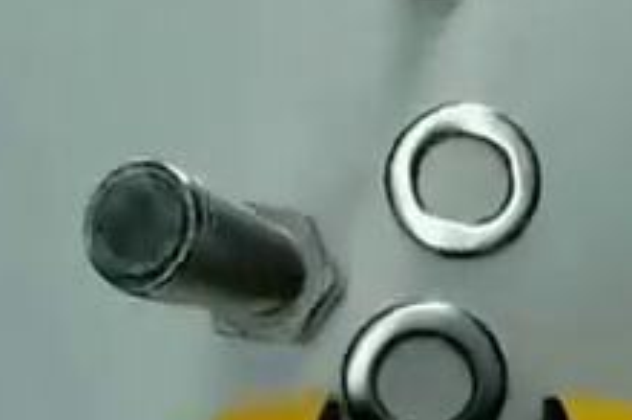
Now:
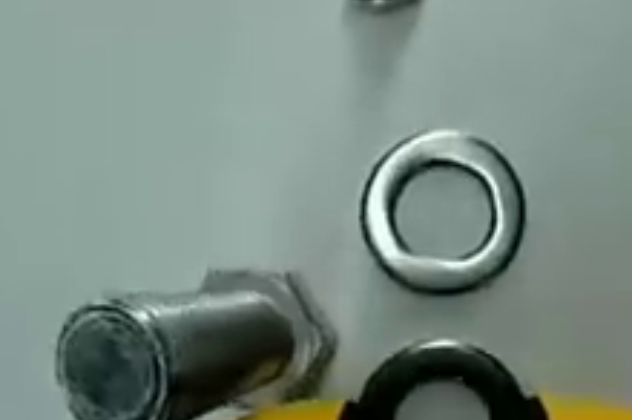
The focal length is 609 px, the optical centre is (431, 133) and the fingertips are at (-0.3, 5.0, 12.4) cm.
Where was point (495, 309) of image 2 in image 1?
[501, 278]
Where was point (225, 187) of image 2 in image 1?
[257, 132]
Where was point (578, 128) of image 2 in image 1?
[599, 120]
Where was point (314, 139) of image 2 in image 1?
[346, 101]
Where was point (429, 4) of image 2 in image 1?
out of view
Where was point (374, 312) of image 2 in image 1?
[384, 263]
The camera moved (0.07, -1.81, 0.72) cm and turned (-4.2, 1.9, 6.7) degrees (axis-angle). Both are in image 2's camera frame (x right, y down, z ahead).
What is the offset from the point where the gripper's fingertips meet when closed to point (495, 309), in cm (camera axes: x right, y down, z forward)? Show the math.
In image 1: (501, 278)
Lens distortion: small
Corrected for the turn = (501, 278) rotated by (4.2, -1.9, -6.7) degrees = (493, 223)
Disparity in y = 223 - 309 = -86 px
Pixels from centre = 223 - 133 = 90 px
Depth = (focal length * move down - pixels from centre * move ahead) / disparity = (609 * (-1.81) - 90 * 0.72) / (-86) = (-1102.29 - 64.8) / (-86) = -1167.09 / (-86) = 13.6 cm
Right of the camera = (x - centre x) * depth / focal length = (495 - 431) * 13.6 / 609 = 1.4 cm
Down from the camera = (y - centre y) * depth / focal length = (309 - 133) * 13.6 / 609 = 3.9 cm
From the fingertips = (right, down, depth) - fingertips = (1.4, 3.9, 13.6) - (-0.3, 5.0, 12.4) = (1.7, -1.1, 1.2) cm
Between the fingers? maybe
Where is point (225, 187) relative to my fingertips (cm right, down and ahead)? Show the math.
In image 1: (257, 132)
Lens distortion: small
Corrected for the turn = (257, 132) rotated by (4.2, -1.9, -6.7) degrees = (233, 109)
Disparity in y = 109 - 187 = -78 px
Pixels from centre = 109 - 133 = -24 px
Depth = (focal length * move down - pixels from centre * move ahead) / disparity = (609 * (-1.81) - (-24) * 0.72) / (-78) = (-1102.29 - (-17.28)) / (-78) = -1085.01 / (-78) = 13.9 cm
Right of the camera ≈ -4.9 cm
Down from the camera ≈ 1.3 cm
From the fingertips = (right, down, depth) - fingertips = (-4.9, 1.3, 13.9) - (-0.3, 5.0, 12.4) = (-4.6, -3.7, 1.5) cm
Between the fingers? no
